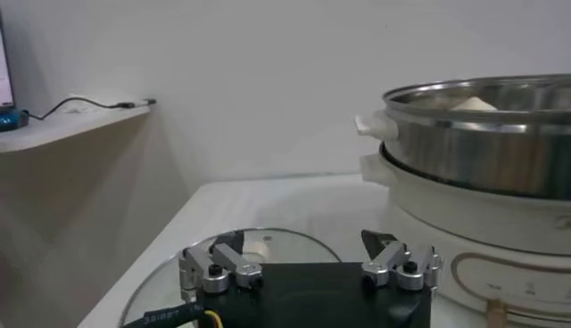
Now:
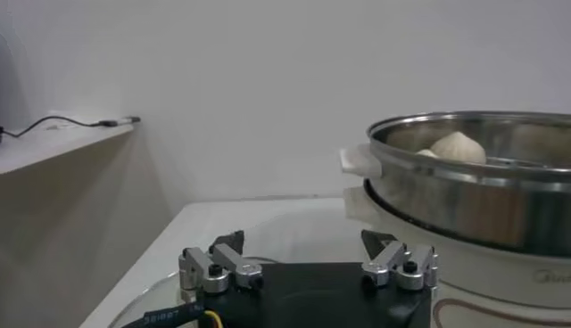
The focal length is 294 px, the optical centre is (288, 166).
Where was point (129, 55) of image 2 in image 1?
[144, 37]
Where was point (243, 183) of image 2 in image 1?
[257, 162]
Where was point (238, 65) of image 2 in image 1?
[250, 43]
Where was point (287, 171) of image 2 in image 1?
[301, 149]
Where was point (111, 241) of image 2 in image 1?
[131, 221]
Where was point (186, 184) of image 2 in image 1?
[201, 164]
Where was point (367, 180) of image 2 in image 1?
[382, 145]
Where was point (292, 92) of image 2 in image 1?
[304, 69]
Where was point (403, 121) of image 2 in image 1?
[418, 89]
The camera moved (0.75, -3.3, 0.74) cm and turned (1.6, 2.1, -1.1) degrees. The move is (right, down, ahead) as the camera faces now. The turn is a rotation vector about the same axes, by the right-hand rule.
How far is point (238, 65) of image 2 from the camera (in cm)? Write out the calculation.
Match in image 1: (250, 43)
Lens distortion: small
With the camera's turn undone = (250, 43) rotated by (-1.6, -2.1, 1.1) degrees = (242, 51)
Shift in y = 51 - 65 = -14 px
Pixels from centre = 51 - 166 = -115 px
Depth = (focal length · move down - pixels from centre · move ahead) / shift = (294 · (-3.3) - (-115) · 0.74) / (-14) = (-970.2 - (-85.1)) / (-14) = -885.1 / (-14) = 63.2 cm
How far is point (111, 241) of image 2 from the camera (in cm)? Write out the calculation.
Match in image 1: (131, 221)
Lens distortion: small
With the camera's turn undone = (131, 221) rotated by (-1.6, -2.1, 1.1) degrees = (115, 228)
Shift in y = 228 - 241 = -13 px
Pixels from centre = 228 - 166 = 62 px
Depth = (focal length · move down - pixels from centre · move ahead) / shift = (294 · (-3.3) - 62 · 0.74) / (-13) = (-970.2 - 45.88) / (-13) = -1016.08 / (-13) = 78.2 cm
